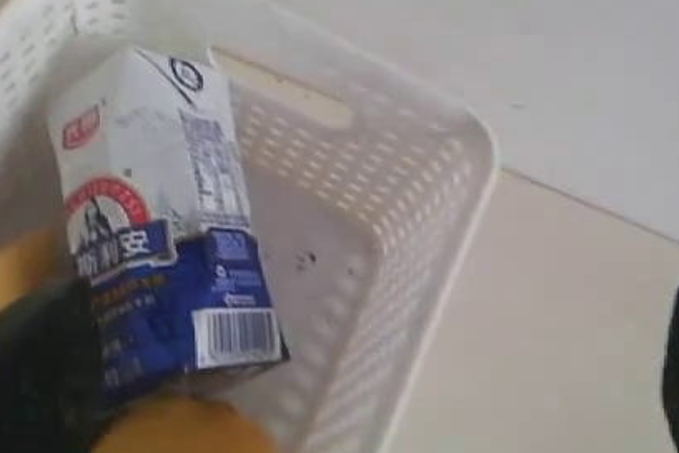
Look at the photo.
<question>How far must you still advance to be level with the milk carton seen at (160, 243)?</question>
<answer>10.1 centimeters forward.</answer>
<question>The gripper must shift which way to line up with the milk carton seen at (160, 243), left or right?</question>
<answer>Should be left.</answer>
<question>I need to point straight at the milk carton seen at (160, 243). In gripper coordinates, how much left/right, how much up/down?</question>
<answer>You'd move 6.2 centimeters left and 4.2 centimeters down.</answer>
